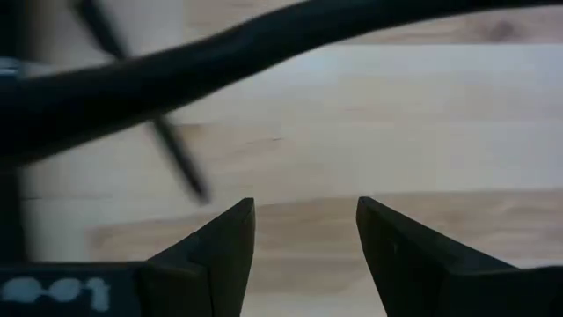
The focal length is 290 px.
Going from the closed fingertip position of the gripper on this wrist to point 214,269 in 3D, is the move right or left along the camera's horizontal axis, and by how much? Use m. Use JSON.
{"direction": "left", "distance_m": 0.025}

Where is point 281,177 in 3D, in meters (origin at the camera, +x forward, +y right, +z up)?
(0.181, -0.001, -0.010)

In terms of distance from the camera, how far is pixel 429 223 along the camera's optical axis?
186 mm

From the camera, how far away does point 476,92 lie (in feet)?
0.566

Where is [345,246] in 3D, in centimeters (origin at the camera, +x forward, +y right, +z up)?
(18.8, 4.1, -5.7)

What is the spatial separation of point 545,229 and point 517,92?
0.093 metres

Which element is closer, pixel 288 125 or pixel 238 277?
pixel 238 277

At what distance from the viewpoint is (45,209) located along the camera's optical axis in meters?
0.184

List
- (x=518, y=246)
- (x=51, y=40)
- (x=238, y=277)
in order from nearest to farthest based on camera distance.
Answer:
(x=238, y=277), (x=51, y=40), (x=518, y=246)

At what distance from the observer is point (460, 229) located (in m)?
0.186

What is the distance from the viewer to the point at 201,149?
17.8 centimetres

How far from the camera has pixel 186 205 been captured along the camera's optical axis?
0.603ft

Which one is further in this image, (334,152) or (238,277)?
(334,152)

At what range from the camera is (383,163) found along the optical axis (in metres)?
0.180

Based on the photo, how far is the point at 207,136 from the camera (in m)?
0.177

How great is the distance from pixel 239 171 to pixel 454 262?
5.40 inches

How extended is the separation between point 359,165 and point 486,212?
0.299ft

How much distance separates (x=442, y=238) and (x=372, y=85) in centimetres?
12.0

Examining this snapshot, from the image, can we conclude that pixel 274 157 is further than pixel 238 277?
Yes

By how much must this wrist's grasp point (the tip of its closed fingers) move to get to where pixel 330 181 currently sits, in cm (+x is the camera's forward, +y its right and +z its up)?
(7.2, 2.0, 0.6)

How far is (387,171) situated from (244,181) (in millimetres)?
91

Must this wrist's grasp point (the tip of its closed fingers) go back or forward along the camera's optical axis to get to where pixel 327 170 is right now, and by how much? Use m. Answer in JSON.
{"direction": "forward", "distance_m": 0.071}

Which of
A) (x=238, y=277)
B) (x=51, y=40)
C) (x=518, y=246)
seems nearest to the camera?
(x=238, y=277)

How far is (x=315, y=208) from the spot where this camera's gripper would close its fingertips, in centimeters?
7.6

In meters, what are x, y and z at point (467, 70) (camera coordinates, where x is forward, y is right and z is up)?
(0.170, 0.111, 0.055)

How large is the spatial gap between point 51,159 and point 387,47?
0.220 meters

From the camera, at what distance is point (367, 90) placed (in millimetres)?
172
